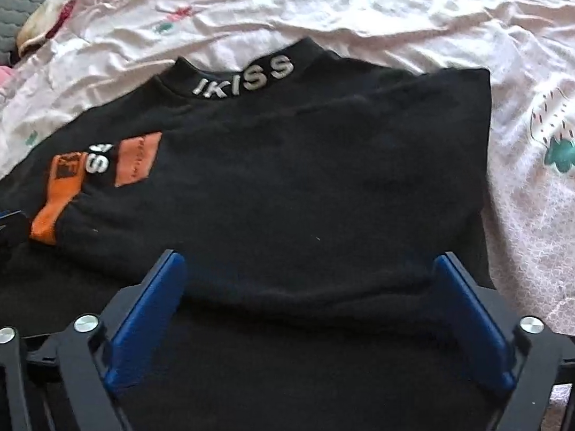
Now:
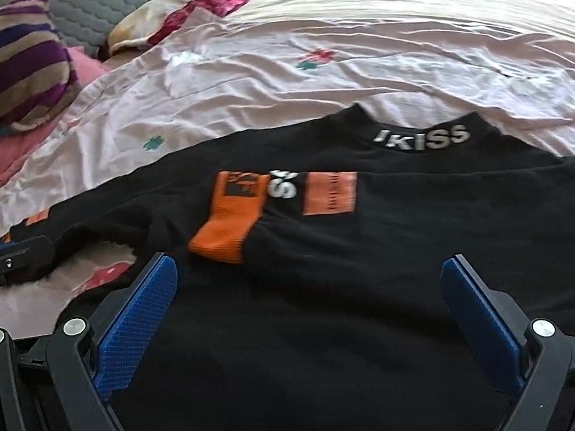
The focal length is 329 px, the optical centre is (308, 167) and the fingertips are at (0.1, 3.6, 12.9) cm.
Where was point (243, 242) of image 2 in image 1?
[56, 223]
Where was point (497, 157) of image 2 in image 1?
[326, 86]
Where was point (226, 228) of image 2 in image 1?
[50, 212]
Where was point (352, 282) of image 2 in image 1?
[119, 255]
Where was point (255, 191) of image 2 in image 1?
[76, 170]
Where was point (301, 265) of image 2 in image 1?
[88, 240]
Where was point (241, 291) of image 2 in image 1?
[57, 272]
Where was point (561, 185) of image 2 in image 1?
[406, 109]
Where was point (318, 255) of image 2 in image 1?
[105, 228]
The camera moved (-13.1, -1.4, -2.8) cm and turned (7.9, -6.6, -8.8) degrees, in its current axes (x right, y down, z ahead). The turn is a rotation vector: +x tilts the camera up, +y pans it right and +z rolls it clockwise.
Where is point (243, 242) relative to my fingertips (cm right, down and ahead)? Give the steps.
Match in image 1: (56, 223)
Lens distortion: too large to triangulate
Estimated depth ≈ 24.2 cm
Right of the camera ≈ -4.9 cm
Down from the camera ≈ 5.7 cm
Offset = (right, down, depth) − fingertips = (-4.9, 5.7, 24.2) − (0.1, 3.6, 12.9) = (-5.0, 2.1, 11.3) cm
Would closing now pinch that exact spot? no
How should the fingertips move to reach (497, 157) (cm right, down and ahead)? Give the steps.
Match in image 1: (326, 86)
Lens distortion: too large to triangulate
Estimated depth ≈ 27.4 cm
Right of the camera ≈ 17.9 cm
Down from the camera ≈ -0.9 cm
Offset = (right, down, depth) − fingertips = (17.9, -0.9, 27.4) − (0.1, 3.6, 12.9) = (17.8, -4.5, 14.5) cm
Would closing now pinch that exact spot? no
